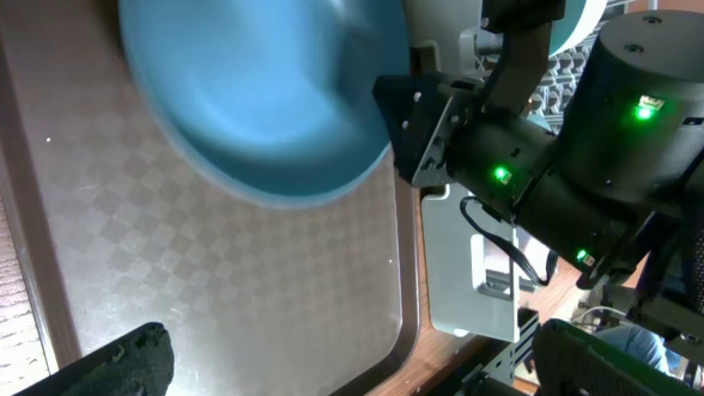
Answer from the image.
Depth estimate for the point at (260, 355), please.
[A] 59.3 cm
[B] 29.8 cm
[B]
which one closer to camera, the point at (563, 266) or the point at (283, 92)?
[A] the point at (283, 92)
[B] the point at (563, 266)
[A]
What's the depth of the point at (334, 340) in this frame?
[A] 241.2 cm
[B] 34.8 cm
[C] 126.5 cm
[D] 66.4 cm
[B]
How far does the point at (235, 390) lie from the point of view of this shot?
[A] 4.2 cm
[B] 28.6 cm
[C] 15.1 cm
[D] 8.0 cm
[B]
